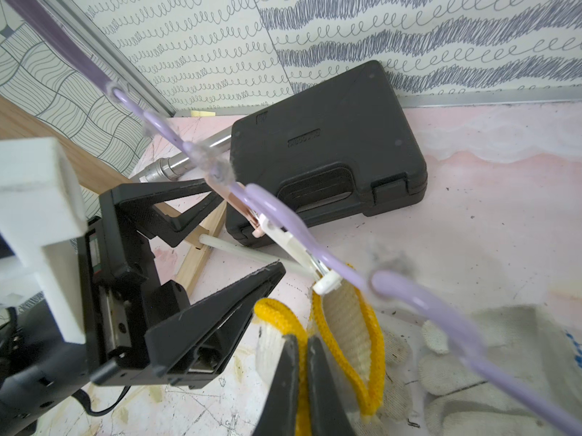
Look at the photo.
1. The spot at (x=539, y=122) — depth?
10.3 inches
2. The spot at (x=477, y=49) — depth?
11.1 inches
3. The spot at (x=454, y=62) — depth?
11.9 inches
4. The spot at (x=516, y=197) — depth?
9.4 inches
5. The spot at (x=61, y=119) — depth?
19.4 inches
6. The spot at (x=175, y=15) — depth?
15.7 inches
